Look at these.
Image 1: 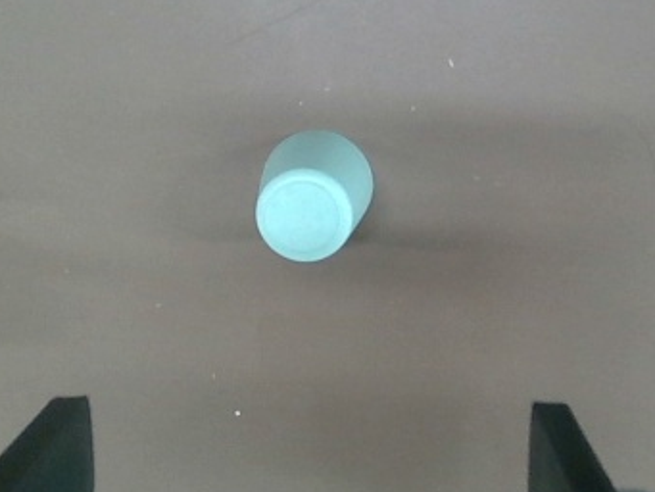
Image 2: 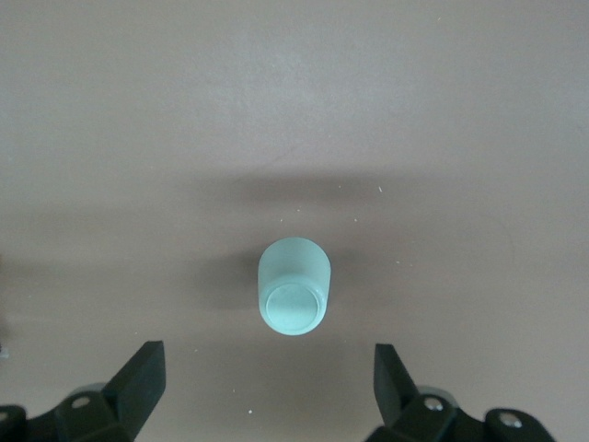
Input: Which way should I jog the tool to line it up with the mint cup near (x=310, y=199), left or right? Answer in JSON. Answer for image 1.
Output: {"result": "left"}
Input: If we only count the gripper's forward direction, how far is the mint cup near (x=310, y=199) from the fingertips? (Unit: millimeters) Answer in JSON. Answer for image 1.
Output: {"result_mm": 267}
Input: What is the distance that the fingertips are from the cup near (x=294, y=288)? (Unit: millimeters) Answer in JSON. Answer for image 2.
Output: {"result_mm": 129}
